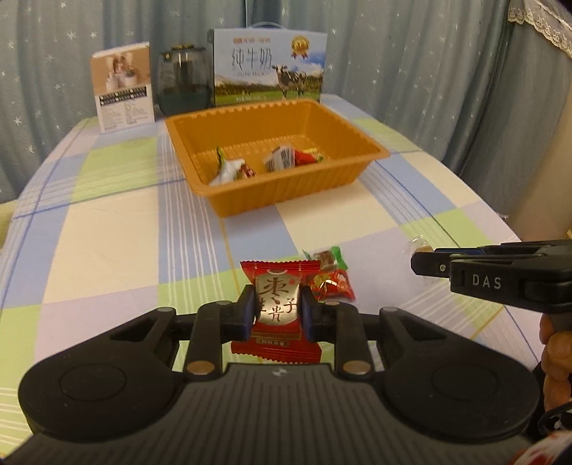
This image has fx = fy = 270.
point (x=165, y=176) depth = 36.8 cm
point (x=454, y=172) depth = 127.0 cm
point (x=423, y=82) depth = 92.8 cm
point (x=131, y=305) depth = 21.5 cm
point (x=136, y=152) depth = 41.5 cm
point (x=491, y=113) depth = 94.2 cm
